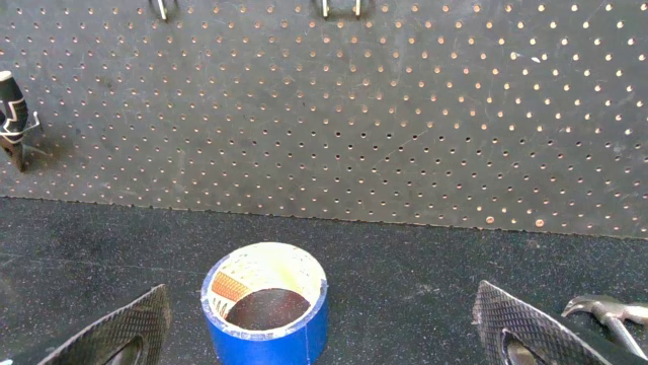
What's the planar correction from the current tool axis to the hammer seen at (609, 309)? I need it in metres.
right: 0.222 metres, then down: 0.134 metres
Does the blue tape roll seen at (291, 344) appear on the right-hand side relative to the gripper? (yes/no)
no
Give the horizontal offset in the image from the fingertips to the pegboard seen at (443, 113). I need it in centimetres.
right: 11.1 centimetres
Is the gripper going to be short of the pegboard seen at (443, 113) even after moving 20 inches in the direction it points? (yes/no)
no
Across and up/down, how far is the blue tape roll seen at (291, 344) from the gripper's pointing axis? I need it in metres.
left: 0.022 metres, then down: 0.120 metres
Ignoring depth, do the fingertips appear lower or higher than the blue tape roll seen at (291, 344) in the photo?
higher
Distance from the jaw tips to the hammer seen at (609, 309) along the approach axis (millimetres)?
approximately 112 millimetres
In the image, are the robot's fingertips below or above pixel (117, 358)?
above
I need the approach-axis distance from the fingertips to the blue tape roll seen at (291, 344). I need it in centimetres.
approximately 6.8 centimetres
